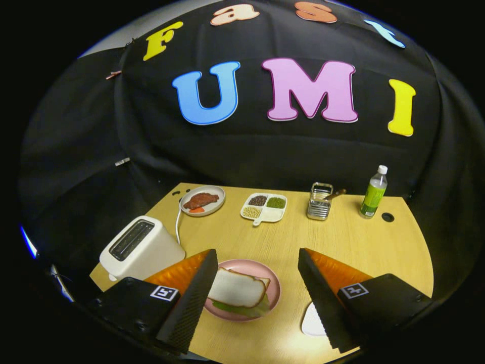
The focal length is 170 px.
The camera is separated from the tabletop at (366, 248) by 0.352m.
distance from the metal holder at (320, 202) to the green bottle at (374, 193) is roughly 0.189m
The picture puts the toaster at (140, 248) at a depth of 0.293m.
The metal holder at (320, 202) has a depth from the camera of 0.486m.
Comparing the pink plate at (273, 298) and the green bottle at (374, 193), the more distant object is the green bottle.
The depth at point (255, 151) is 0.686m.
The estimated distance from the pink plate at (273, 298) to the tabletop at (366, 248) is 0.320m.
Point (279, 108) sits 0.548m from the camera.
